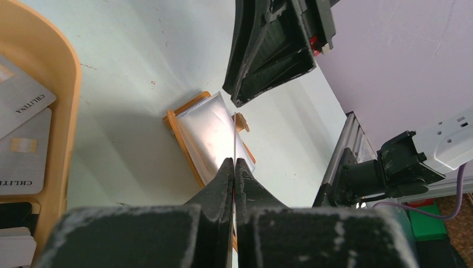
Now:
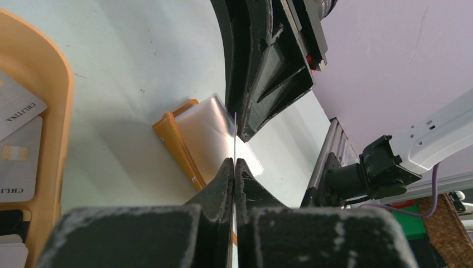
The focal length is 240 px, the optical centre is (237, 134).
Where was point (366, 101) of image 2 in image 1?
[385, 94]
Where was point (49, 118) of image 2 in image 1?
[58, 110]
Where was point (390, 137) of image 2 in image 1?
[414, 133]
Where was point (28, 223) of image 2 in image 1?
[37, 215]
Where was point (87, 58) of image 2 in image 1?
[97, 49]
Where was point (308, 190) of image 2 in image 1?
[322, 186]
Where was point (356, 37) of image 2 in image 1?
[377, 27]
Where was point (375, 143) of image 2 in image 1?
[395, 138]
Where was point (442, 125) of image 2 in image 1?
[471, 121]
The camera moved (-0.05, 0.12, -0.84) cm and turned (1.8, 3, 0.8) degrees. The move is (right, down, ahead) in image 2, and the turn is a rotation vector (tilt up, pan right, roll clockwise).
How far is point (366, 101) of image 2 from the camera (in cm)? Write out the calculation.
Same point in image 1: (385, 94)
Lens distortion: small
Without the rotation = (385, 94) rotated by (-1.8, -3, -0.8) degrees = (367, 101)
Parallax in x = 367 - 366 = 1 px, too small to triangulate
Estimated depth ~ 69.3 cm
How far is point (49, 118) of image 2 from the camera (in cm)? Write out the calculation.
Same point in image 1: (58, 110)
Lens distortion: small
Without the rotation = (58, 110) rotated by (-1.8, -3, -0.8) degrees = (38, 119)
Parallax in x = 38 - 49 = -11 px
Pixels from centre = 38 - 237 = -199 px
Depth = (focal length * move right - pixels from centre * move ahead) / parallax = (240 * (-0.05) - (-199) * (-0.84)) / (-11) = (-12 - 167.16) / (-11) = -179.16 / (-11) = 16.3 cm
